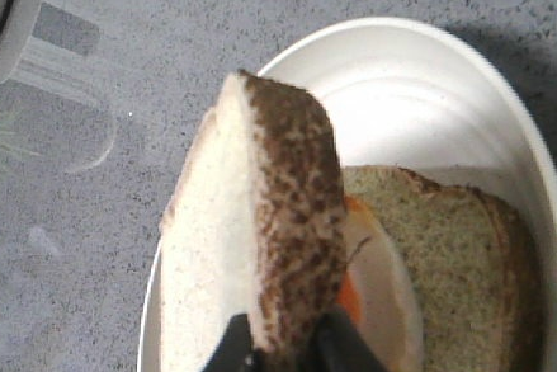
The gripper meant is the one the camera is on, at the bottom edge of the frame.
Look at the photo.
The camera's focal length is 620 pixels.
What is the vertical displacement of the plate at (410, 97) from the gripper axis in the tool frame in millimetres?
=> Up: 25 millimetres
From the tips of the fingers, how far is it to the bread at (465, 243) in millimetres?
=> 67 millimetres
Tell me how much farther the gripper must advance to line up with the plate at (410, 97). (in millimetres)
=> 113 millimetres
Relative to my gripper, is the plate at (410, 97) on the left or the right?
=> Right
